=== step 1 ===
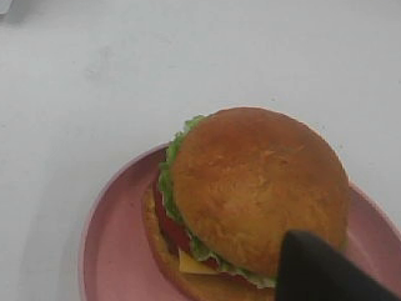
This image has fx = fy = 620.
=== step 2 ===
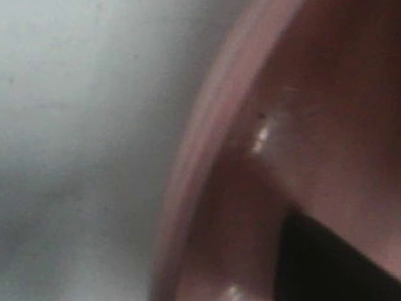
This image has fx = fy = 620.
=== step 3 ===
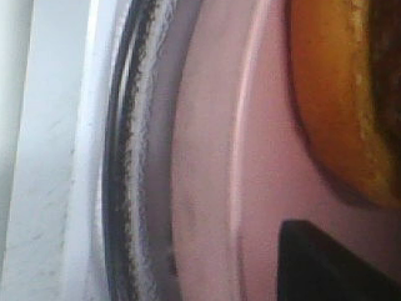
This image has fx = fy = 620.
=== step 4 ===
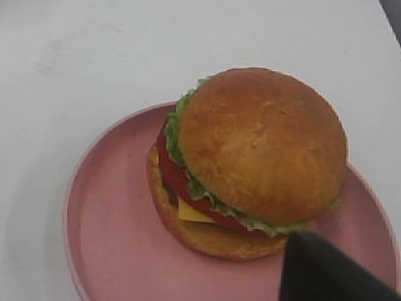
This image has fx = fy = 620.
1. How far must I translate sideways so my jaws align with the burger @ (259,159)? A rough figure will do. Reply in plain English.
Measured sideways from the fingers, the position of the burger @ (259,159) is 82 mm right.
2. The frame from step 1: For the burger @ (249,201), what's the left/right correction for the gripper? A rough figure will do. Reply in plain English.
To be in line with the burger @ (249,201), the fingertips should slide 75 mm right.
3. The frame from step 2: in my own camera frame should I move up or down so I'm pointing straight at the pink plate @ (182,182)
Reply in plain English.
For the jaws to point directly at the pink plate @ (182,182), the camera frame direction is up.
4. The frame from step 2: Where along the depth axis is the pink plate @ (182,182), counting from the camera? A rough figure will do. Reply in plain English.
Seen from the camera, the pink plate @ (182,182) lies at a depth of 105 mm.
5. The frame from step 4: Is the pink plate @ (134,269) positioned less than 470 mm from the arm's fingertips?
Yep
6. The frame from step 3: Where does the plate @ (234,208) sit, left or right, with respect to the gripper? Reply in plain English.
With the gripper as reference, the plate @ (234,208) sits to the right.
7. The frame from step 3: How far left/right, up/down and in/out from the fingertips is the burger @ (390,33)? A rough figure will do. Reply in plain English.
The displacement from the fingertips to the burger @ (390,33) in the end-effector frame is 77 mm right, 31 mm up and 63 mm forward.
